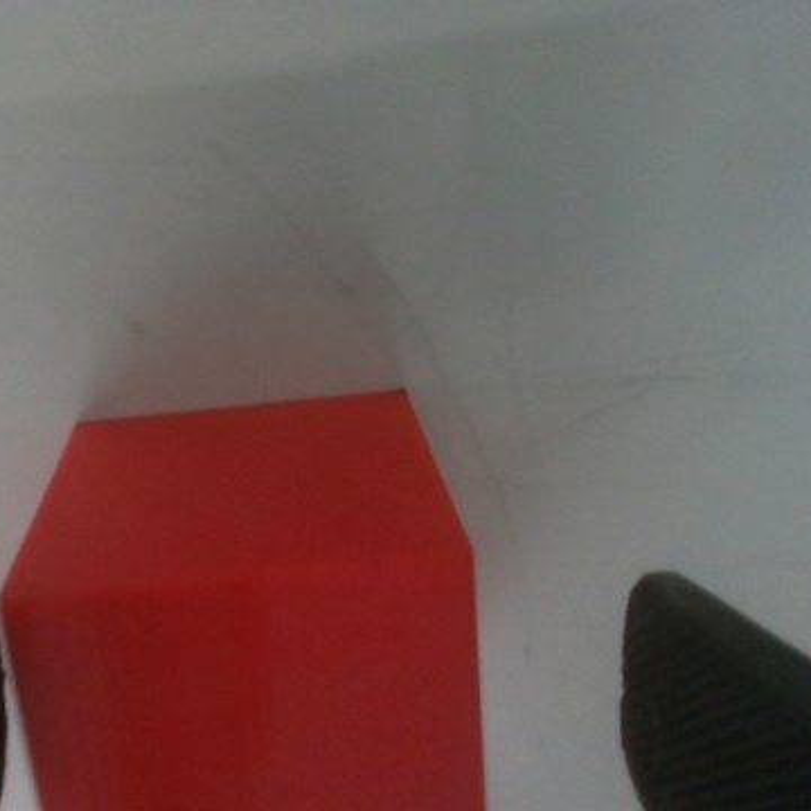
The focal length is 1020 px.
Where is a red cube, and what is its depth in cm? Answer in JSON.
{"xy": [244, 591], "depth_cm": 10.5}
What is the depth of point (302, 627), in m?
0.11
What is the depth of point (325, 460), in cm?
13.2
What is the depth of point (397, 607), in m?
0.11
